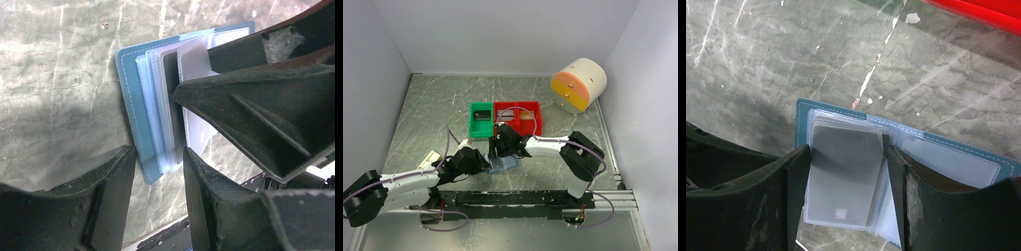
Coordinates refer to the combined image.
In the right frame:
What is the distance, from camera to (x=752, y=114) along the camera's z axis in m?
0.216

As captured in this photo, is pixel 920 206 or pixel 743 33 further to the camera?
pixel 743 33

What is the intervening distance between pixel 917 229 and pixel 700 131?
6.69 inches

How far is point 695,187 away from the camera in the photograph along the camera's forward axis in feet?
0.528

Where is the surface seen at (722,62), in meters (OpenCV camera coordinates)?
(-0.142, -0.065, 0.214)

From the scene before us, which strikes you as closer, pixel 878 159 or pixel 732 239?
pixel 732 239

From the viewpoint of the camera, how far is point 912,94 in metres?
0.138

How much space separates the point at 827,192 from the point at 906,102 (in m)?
0.089

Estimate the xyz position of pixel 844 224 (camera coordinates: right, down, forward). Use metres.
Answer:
(-0.010, 0.084, 0.170)

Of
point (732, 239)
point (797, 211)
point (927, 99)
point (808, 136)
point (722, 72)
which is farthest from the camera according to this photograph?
point (722, 72)

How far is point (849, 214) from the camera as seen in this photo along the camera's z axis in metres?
0.165

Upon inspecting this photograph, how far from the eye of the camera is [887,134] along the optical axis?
5.60 inches

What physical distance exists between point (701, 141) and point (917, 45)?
167 millimetres

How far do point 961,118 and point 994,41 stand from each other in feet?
0.151

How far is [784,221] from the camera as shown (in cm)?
9.1

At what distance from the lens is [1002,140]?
0.122 m

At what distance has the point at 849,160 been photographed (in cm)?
14.6

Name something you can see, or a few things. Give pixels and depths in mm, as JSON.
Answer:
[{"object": "grey card", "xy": [843, 173], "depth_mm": 150}, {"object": "wallet", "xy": [802, 123], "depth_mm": 174}, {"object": "table", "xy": [765, 52], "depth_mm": 185}]
